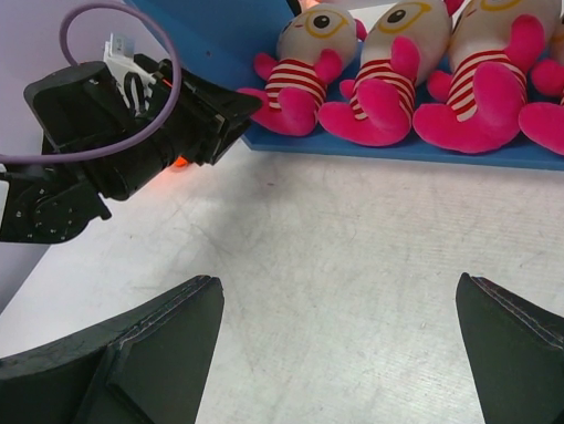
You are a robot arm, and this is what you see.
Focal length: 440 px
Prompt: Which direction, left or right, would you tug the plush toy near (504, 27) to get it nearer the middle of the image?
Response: left

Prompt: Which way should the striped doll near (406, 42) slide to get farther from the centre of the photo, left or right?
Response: right

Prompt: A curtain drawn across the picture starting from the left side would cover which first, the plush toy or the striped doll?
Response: the striped doll

